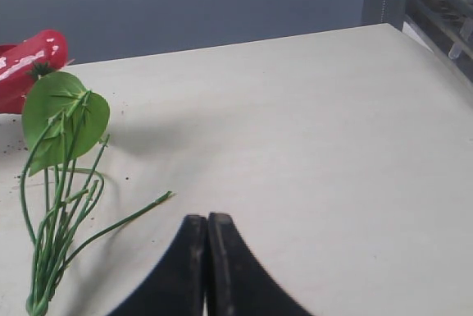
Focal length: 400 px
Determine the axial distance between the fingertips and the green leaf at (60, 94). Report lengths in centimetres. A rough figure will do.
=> 26 centimetres from the fingertips.
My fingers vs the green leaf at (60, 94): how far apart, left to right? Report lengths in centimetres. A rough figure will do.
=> 13 centimetres left.
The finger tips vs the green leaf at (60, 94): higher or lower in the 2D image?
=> In the 2D image, the finger tips appear lower than the green leaf at (60, 94).
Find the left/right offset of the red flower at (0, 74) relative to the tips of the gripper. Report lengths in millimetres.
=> About 201 millimetres left.
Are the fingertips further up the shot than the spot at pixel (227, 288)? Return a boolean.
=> True.
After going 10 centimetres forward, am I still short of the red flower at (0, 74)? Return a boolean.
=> True
